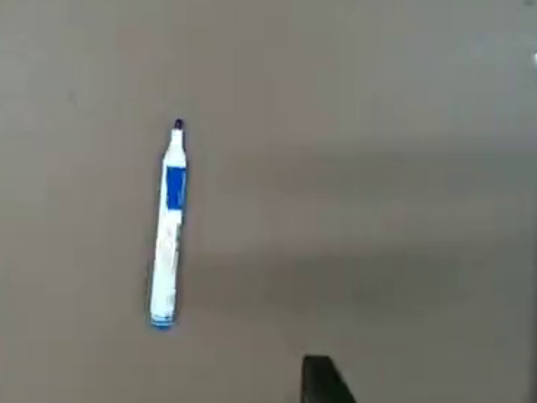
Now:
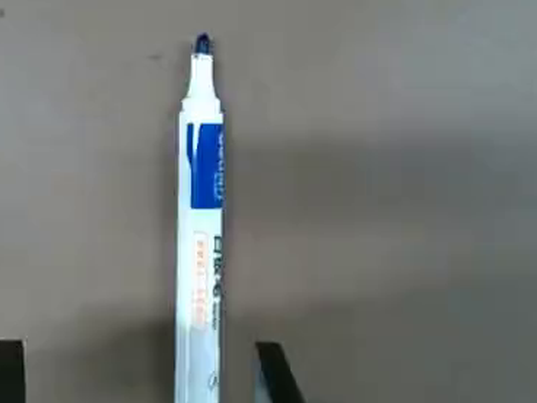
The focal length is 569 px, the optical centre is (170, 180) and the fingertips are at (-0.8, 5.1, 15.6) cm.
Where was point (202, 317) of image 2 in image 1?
[170, 261]
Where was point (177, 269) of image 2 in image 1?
[159, 236]
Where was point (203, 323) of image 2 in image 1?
[171, 264]
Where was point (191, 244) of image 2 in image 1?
[165, 226]
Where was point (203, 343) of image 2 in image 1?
[170, 275]
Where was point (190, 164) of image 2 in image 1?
[167, 186]
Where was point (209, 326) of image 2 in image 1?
[174, 266]
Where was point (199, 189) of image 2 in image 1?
[170, 199]
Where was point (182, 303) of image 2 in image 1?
[160, 254]
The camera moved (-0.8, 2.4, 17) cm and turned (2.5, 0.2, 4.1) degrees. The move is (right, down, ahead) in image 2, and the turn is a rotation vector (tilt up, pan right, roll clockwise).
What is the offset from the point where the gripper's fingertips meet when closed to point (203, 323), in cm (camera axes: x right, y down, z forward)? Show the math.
Match in image 1: (171, 264)
Lens distortion: small, but the shift is too small to rely on once the turn is undone
Depth by eye ~ 18.7 cm
Right of the camera = (x - centre x) * depth / focal length = (203 - 170) * 18.7 / 569 = 1.1 cm
Down from the camera = (y - centre y) * depth / focal length = (323 - 180) * 18.7 / 569 = 4.7 cm
From the fingertips = (right, down, depth) - fingertips = (1.1, 4.7, 18.7) - (-0.8, 5.1, 15.6) = (1.9, -0.4, 3.1) cm
If I closed now, would that point be between the fingertips? no
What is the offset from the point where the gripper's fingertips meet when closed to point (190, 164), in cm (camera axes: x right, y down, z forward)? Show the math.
Match in image 1: (167, 186)
Lens distortion: small
Without the rotation = (167, 186) rotated by (-2.5, -0.2, -4.1) degrees = (166, 211)
Parallax in y = 211 - 164 = 47 px
Pixels from centre = 211 - 180 = 31 px
Depth = (focal length * move down - pixels from centre * move ahead) / parallax = (569 * 2.4 - 31 * 17) / 47 = (1365.6 - 527) / 47 = 838.6 / 47 = 17.8 cm
Right of the camera = (x - centre x) * depth / focal length = (190 - 170) * 17.8 / 569 = 0.6 cm
Down from the camera = (y - centre y) * depth / focal length = (164 - 180) * 17.8 / 569 = -0.5 cm
From the fingertips = (right, down, depth) - fingertips = (0.6, -0.5, 17.8) - (-0.8, 5.1, 15.6) = (1.4, -5.6, 2.2) cm
If I closed now, would that point be between the fingertips? no
